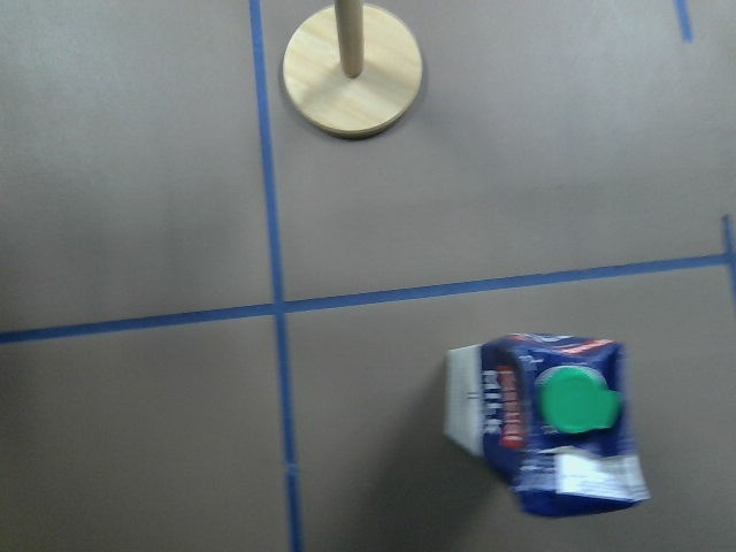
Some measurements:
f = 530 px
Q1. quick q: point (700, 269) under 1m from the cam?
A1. Yes

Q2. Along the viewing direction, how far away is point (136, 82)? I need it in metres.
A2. 0.489m

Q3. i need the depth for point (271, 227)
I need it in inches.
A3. 18.5in

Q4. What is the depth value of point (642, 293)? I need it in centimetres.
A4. 46.3cm

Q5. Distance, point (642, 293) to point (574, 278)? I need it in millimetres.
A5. 60mm

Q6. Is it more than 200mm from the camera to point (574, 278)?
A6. Yes

